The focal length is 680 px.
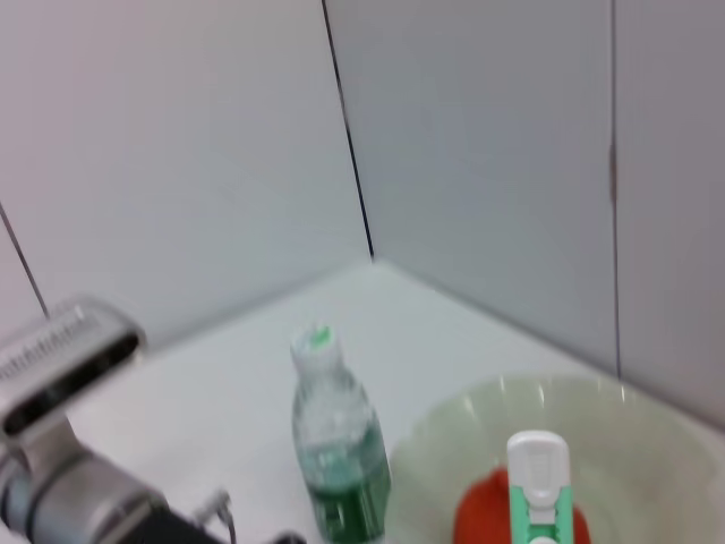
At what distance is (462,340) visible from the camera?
72.2 centimetres

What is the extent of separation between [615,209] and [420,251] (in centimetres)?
30.8

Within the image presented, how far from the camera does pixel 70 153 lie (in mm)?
730

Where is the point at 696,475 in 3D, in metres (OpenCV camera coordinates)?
(0.215, 0.133, 0.458)

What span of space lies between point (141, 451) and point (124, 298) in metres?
0.215

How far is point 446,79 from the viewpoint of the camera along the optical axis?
26.36 inches

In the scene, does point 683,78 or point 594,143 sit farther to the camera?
point 594,143

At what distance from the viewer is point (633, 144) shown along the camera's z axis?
0.521 metres

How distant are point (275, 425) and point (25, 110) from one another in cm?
40.5

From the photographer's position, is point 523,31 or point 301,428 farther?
point 523,31

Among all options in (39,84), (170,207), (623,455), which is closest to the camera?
(623,455)

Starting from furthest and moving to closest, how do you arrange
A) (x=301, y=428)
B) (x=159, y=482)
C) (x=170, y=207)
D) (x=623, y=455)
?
1. (x=170, y=207)
2. (x=159, y=482)
3. (x=623, y=455)
4. (x=301, y=428)

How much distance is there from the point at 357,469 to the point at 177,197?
46.2 centimetres

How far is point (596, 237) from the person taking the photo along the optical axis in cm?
59.0

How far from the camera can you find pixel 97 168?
74.8cm

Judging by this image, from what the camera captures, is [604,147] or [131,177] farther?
[131,177]

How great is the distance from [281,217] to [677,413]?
1.650 ft

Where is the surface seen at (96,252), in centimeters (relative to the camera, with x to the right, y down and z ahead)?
(-30.7, -2.4, 77.6)

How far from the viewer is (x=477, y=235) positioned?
2.386 ft

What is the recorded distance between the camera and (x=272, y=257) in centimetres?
87.8

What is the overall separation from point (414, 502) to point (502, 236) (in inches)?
12.09

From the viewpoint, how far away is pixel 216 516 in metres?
0.559

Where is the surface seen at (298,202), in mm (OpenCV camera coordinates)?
(-92, -91, 871)
